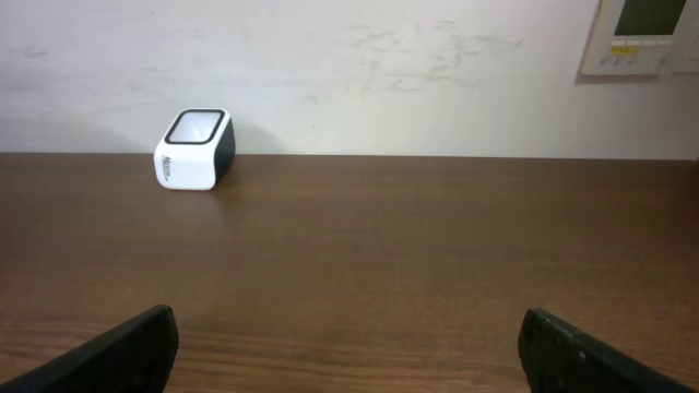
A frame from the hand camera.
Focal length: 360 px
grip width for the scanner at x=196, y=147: 4.7 inches
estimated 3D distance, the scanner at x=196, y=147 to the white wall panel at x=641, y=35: 26.4 inches
